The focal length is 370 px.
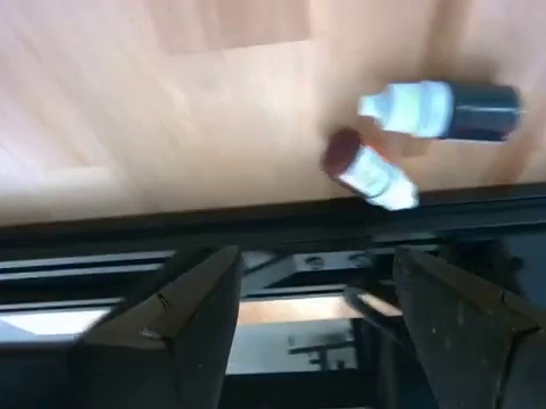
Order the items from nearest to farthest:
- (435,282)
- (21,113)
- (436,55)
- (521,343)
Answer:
(521,343)
(435,282)
(436,55)
(21,113)

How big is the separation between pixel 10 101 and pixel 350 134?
119 mm

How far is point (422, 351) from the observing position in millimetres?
93

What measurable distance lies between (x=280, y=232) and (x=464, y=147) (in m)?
0.087

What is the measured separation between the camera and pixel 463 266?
0.553ft

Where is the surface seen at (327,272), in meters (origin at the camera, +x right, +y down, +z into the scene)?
(0.029, 0.036, 0.197)

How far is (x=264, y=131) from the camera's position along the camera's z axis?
13.9 cm

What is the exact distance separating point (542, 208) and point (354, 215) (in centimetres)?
8.3

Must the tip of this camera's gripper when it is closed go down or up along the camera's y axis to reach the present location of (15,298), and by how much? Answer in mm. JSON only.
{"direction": "down", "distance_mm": 37}

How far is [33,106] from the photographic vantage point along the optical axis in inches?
5.17

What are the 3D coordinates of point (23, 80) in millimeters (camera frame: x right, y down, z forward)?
(-80, -40, 122)

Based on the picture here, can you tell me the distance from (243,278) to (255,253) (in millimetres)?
13

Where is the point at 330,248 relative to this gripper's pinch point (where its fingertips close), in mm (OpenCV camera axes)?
(11, 1, 61)

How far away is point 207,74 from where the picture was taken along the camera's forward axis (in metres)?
0.119

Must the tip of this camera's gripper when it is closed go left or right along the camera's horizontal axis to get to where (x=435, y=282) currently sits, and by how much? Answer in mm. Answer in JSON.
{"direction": "right", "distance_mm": 22}

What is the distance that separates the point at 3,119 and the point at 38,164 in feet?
0.079

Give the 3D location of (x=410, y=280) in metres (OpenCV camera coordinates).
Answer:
(0.037, 0.020, 0.098)

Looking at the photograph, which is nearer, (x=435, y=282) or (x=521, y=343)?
(x=521, y=343)

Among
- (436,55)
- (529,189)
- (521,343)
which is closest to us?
(521,343)

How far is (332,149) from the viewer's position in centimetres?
14.0

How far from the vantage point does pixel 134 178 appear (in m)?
0.164

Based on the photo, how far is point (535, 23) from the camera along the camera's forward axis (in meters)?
0.101

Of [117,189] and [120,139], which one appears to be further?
[117,189]

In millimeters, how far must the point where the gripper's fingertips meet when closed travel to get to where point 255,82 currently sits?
63

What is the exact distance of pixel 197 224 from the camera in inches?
7.22

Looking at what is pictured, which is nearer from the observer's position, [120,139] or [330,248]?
[120,139]

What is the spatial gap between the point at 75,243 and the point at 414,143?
16.6cm
